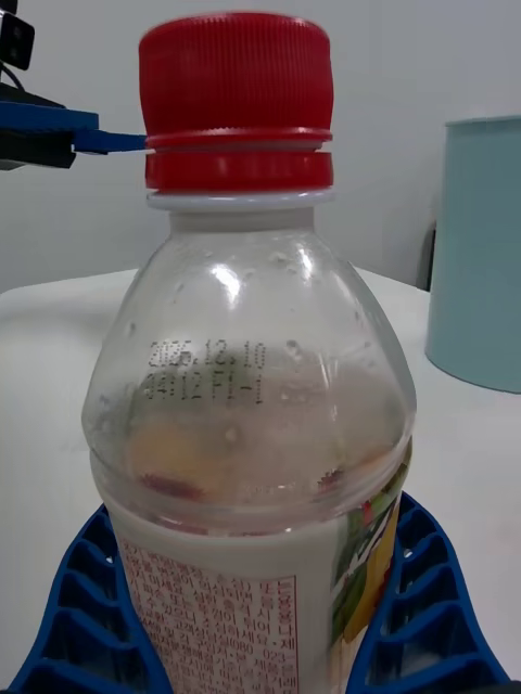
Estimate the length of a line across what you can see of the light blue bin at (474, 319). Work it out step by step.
Physical size: about 22.1 cm
Edge pixels: (473, 120), (473, 383)
Apparent size = 383 - 120 = 263 px
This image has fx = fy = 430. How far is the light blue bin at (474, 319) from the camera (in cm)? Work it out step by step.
Depth = focal length * physical size / apparent size = 430 * 22.1 / 263 = 36.1 cm
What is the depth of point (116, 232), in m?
1.285
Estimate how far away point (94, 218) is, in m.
1.243
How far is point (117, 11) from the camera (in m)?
1.069
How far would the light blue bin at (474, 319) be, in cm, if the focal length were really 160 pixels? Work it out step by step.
Depth = focal length * physical size / apparent size = 160 * 22.1 / 263 = 13.4 cm
